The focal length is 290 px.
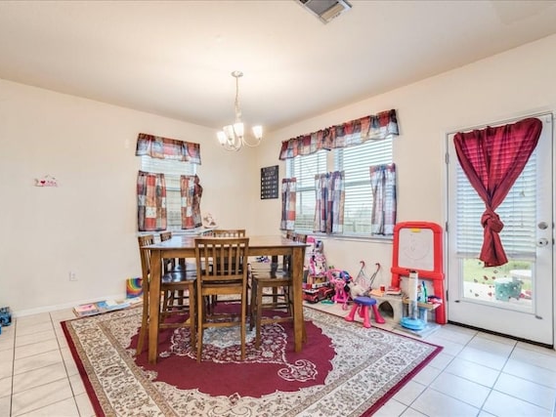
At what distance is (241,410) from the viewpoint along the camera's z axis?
1.65 m

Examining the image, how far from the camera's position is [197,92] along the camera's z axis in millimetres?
3501

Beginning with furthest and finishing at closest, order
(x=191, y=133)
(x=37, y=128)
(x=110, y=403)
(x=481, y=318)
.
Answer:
(x=191, y=133), (x=37, y=128), (x=481, y=318), (x=110, y=403)

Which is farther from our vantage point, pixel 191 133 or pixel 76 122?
pixel 191 133

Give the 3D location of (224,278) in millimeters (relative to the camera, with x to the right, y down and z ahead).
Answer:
(-423, 551, 2245)

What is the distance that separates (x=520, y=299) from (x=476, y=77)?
2155mm

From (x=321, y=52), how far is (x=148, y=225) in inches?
124

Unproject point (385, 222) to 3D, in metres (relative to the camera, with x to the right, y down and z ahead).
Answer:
(1.30, 0.17, 3.51)

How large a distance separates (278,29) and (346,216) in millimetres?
2506

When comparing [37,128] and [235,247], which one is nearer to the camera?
[235,247]

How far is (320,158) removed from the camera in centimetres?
440

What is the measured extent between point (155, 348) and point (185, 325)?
10.1 inches

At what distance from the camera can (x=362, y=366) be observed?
7.03 ft

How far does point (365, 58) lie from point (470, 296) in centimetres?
259

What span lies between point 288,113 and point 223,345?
10.6 feet

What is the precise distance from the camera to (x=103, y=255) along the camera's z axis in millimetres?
3799

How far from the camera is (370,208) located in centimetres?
380

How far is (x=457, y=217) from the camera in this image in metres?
3.02

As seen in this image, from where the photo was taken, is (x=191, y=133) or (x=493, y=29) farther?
(x=191, y=133)

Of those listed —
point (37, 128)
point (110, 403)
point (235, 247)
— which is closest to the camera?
point (110, 403)

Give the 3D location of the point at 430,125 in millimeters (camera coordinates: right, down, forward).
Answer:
(1690, -924, 3211)

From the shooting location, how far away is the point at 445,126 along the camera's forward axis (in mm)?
3097

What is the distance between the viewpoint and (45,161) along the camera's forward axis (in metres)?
3.41
